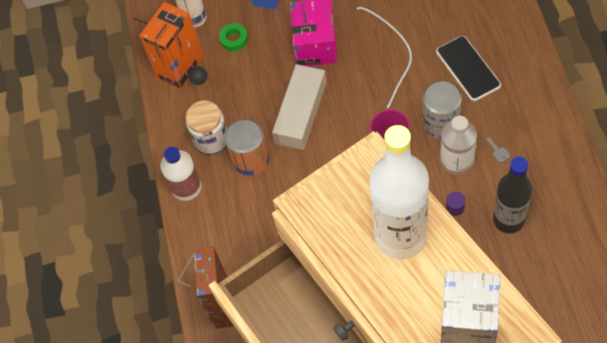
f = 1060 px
How far is the phone at (468,68) from me, looking through this camera? No need to be exact.
217 cm.
distance from camera to the box at (204,277)? No need to be exact.
183 cm.
Please report the distance between the lens and the bottle at (180,174). No need to be exact.
201 cm.
How far apart are the box at (204,277) and the bottle at (180,174) in real space, point to point? No need to be exact.
26 cm.
What is the depth value of point (184,35)? No need to be exact.
213 cm.
What's the depth of point (187,182) in this frame? No need to be exact.
204 cm.
If I'm looking through this camera, how far away is point (471,78)? No need to be exact.
216 cm.
between point (112,56) and point (234,151) which is further from camera
Point (112,56).
